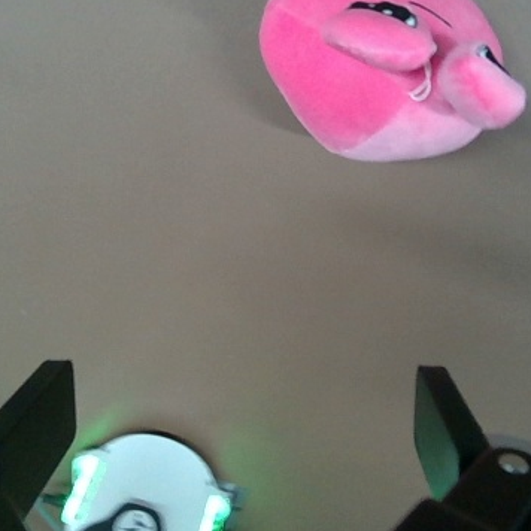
**How far to the left or right of where the gripper is pointing is the pink toy? Answer in a sentence.**
That's 66 mm right.

**find the forward offset of the pink toy from the fingertips along the approach axis
Tell me briefly.**
The pink toy: 156 mm.

